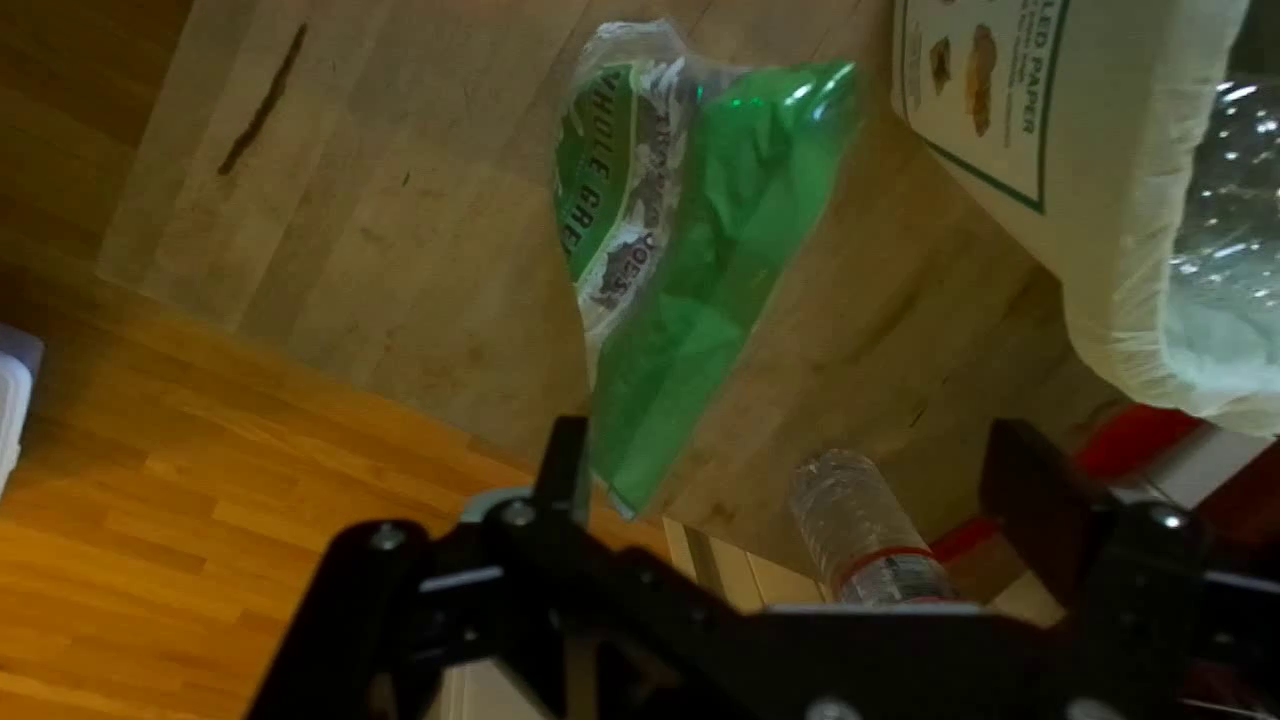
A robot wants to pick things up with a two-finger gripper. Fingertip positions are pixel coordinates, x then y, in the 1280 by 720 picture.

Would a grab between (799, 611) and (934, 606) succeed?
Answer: No

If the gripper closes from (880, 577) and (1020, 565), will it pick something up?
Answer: No

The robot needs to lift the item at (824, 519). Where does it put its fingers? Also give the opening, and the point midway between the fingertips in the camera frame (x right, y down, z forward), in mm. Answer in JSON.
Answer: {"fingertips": [[812, 590], [948, 532]], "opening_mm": 81, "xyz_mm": [131, 111, 408]}

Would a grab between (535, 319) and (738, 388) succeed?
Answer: Yes

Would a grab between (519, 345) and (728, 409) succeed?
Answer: Yes

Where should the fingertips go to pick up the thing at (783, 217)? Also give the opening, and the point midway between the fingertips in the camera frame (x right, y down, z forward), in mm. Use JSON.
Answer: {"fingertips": [[558, 244], [783, 327]], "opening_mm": 76, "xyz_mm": [10, -22, 218]}

